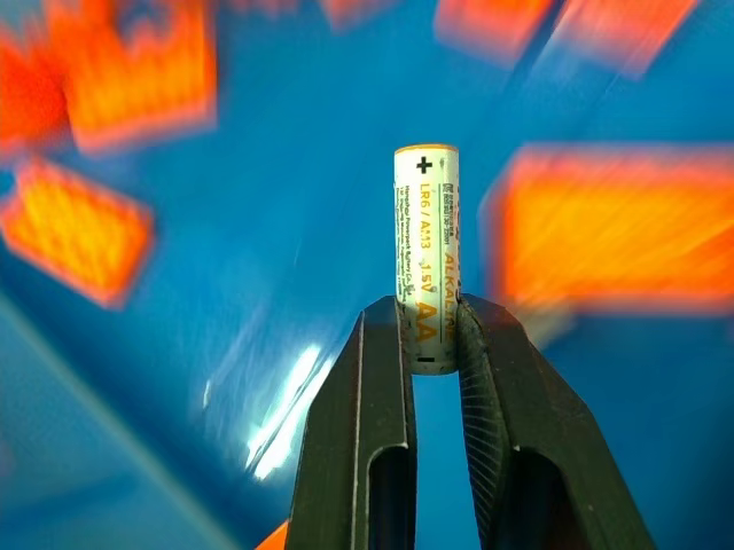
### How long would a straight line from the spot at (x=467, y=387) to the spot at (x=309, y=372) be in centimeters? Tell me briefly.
approx 7.5 cm

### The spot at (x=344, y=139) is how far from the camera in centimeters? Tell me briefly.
16.1 cm, roughly.

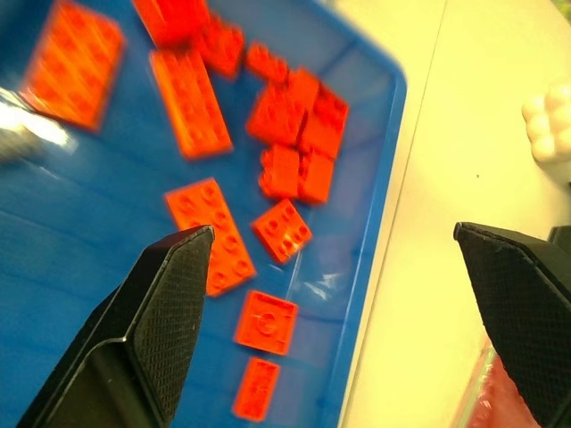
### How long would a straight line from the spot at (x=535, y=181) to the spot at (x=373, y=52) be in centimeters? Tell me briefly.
approx 33.8 cm

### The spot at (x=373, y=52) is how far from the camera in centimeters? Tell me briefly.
24.5 cm, roughly.

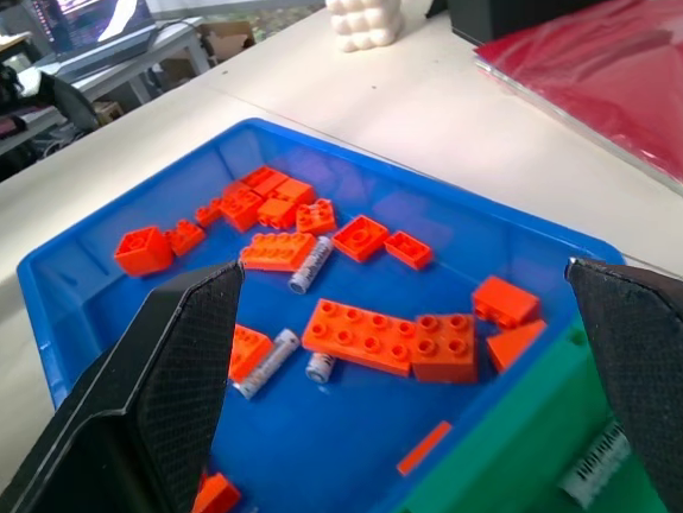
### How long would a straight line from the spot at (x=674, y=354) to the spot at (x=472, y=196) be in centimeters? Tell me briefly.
approx 19.5 cm

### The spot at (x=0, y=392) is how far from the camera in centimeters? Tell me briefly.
35.4 cm, roughly.

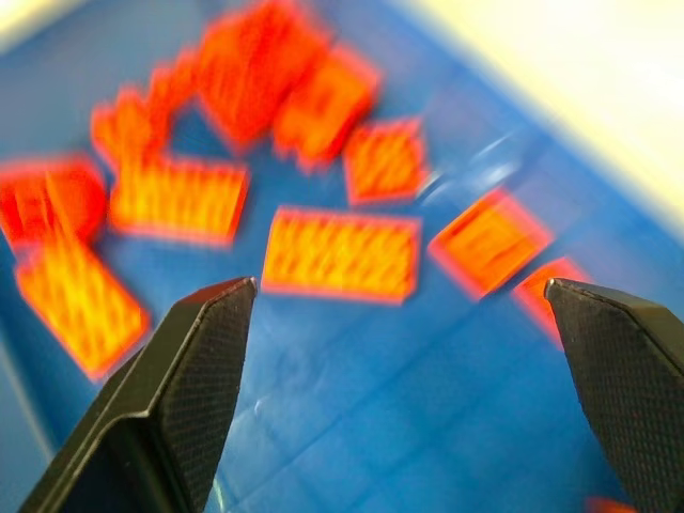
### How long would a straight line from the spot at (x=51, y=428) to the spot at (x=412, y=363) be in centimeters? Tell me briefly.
approx 15.2 cm

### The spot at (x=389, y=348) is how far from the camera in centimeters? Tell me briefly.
17.7 cm, roughly.

